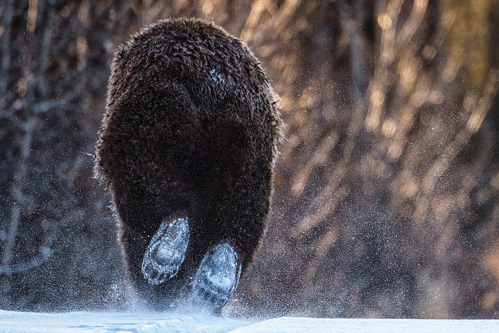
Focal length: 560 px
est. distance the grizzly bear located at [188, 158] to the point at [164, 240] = 0.30 m.
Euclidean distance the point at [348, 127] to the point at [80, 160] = 1.16 m.
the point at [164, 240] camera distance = 1.94 m.
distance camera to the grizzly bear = 2.01 m.
